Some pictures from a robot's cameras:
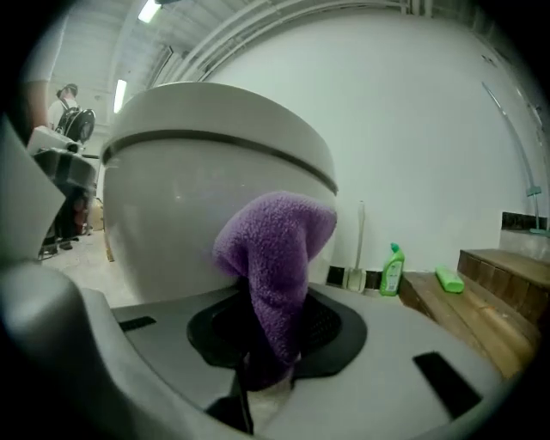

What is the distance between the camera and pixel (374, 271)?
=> approx. 48.7 centimeters
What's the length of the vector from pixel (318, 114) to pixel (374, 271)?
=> approx. 84.9 centimeters
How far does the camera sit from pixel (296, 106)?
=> approx. 64.9 centimeters
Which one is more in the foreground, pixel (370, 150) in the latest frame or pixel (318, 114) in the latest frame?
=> pixel (370, 150) in the latest frame
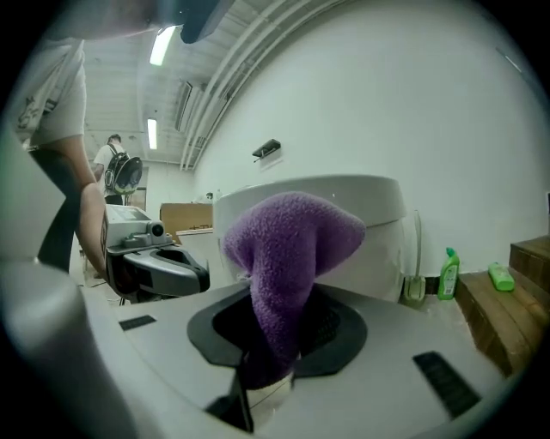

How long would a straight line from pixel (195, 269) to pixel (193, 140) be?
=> approx. 340.1 centimeters
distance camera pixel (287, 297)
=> approx. 6.9 centimeters
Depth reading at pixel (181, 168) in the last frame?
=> approx. 341.2 centimeters
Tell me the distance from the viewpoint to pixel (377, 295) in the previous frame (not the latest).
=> approx. 44.5 centimeters
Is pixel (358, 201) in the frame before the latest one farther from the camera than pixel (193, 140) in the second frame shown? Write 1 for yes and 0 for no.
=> 0
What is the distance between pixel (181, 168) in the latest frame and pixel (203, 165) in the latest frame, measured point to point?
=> approx. 140.0 centimeters
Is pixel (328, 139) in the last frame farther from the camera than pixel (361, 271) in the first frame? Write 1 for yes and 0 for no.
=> 1
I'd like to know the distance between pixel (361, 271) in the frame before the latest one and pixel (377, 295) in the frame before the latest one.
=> approx. 15.6 centimeters
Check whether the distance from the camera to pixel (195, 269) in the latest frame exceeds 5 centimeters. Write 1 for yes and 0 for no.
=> 1
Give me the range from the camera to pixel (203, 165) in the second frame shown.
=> approx. 276.6 centimeters
